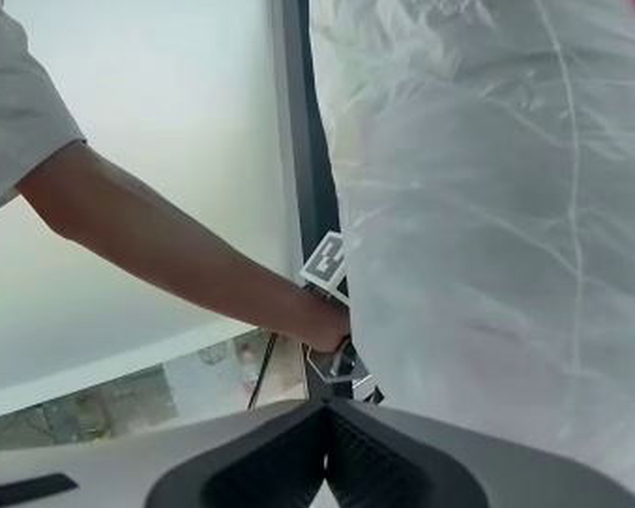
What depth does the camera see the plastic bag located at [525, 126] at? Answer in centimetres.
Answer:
Around 6.9 cm
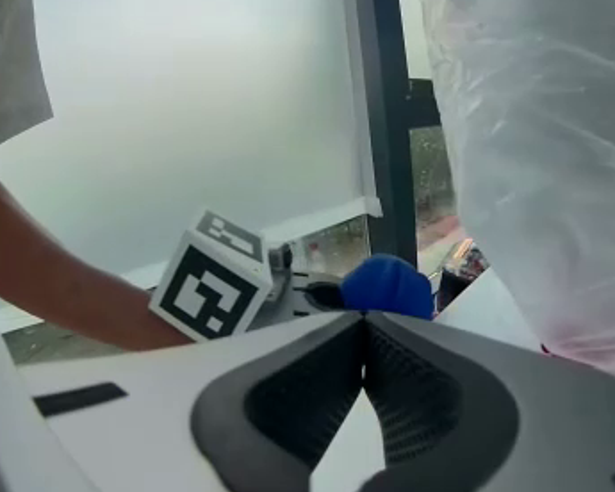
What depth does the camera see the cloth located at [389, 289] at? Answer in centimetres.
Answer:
Around 23.1 cm
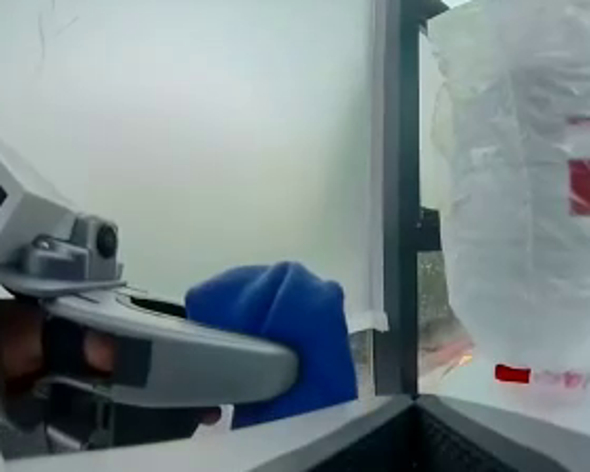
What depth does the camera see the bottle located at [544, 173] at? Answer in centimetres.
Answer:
Around 22.1 cm
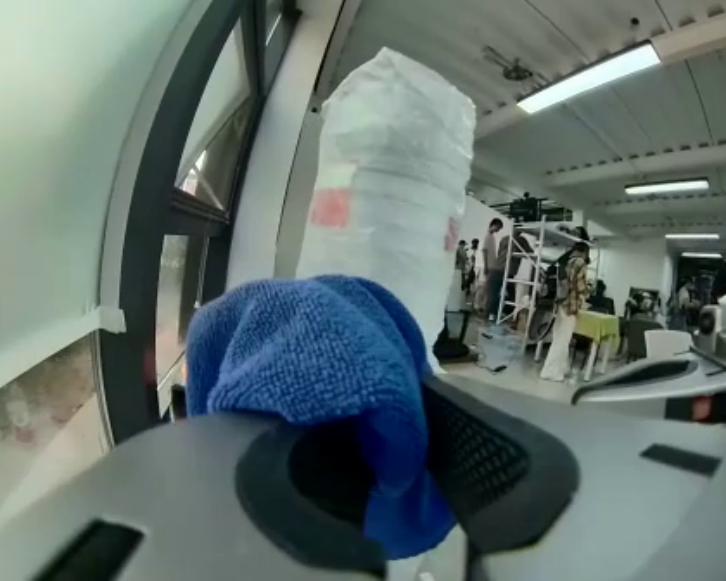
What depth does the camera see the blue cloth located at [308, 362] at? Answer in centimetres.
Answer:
Around 7.6 cm
